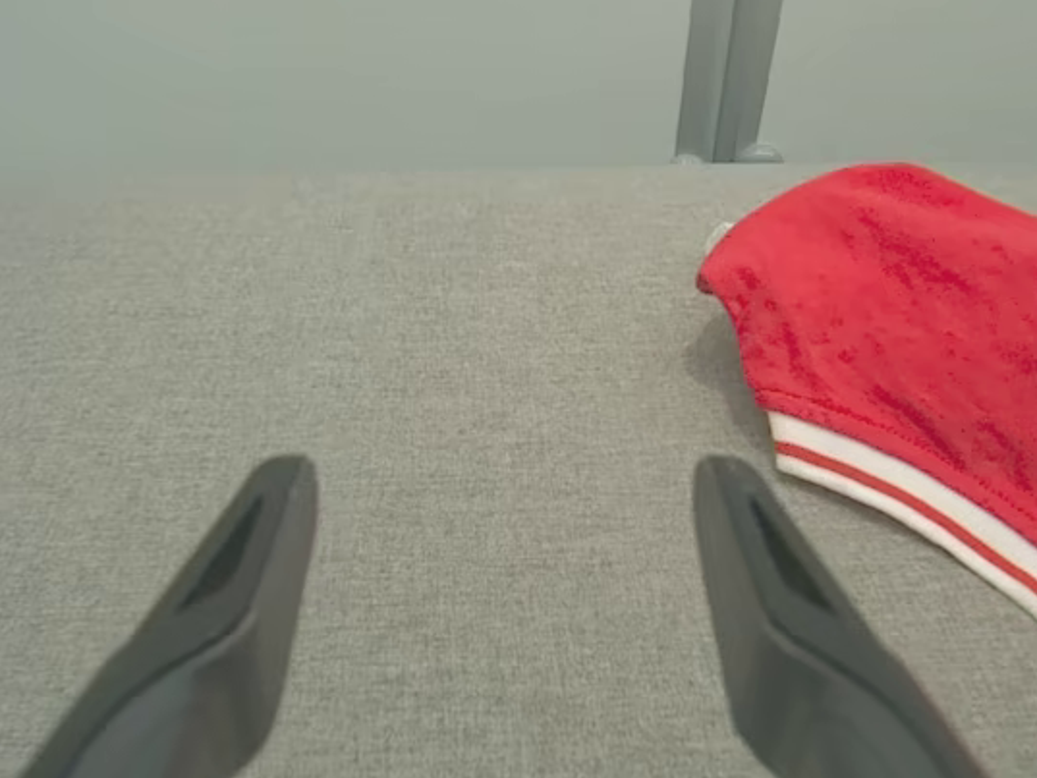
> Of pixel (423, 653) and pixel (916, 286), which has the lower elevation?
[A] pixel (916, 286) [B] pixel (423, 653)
[B] pixel (423, 653)
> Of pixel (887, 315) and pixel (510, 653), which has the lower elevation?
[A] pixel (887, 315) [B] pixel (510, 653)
[B] pixel (510, 653)
